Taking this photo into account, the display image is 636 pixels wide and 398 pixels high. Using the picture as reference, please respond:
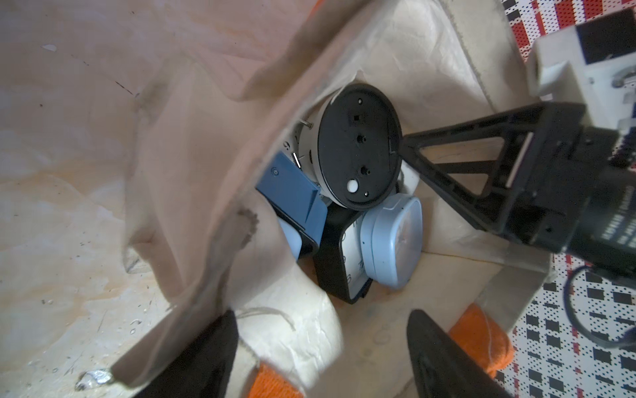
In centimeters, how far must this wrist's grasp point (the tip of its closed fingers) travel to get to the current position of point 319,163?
13.5

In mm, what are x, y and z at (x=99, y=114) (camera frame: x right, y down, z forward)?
(-191, -66, 192)

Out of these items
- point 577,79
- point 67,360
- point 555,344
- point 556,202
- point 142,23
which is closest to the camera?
point 556,202

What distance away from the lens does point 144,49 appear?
0.702 feet

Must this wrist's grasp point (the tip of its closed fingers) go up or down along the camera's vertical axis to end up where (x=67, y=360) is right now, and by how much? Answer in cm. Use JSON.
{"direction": "down", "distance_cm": 6.8}

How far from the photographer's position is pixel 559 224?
117mm

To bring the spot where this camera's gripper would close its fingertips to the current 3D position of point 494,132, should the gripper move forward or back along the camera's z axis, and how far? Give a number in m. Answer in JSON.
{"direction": "forward", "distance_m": 0.039}

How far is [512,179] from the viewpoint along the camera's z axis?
120 millimetres

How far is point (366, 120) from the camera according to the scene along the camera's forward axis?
0.747 ft

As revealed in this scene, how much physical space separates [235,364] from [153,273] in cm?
12.0

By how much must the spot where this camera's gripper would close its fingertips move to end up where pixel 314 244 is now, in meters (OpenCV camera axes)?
(-0.006, -0.011, 0.103)

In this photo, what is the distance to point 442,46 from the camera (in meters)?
0.185

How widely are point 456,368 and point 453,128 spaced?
13.6cm

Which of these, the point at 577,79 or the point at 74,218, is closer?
the point at 577,79

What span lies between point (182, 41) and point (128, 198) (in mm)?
160

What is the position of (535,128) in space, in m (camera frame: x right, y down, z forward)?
(0.112, -0.033, 0.116)

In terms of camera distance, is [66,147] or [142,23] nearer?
[66,147]

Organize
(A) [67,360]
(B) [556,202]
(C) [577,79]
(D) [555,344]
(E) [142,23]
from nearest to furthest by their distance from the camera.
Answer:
(B) [556,202], (C) [577,79], (A) [67,360], (E) [142,23], (D) [555,344]

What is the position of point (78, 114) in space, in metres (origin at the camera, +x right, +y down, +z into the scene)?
(-0.202, -0.064, 0.185)

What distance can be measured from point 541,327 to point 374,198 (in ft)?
2.008

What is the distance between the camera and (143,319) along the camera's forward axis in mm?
200

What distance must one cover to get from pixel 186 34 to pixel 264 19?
0.105 metres

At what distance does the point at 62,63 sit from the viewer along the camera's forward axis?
181 millimetres

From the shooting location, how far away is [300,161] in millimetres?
227

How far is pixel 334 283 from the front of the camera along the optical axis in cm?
24.3

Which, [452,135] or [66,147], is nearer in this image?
[452,135]

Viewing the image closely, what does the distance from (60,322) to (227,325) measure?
191 millimetres
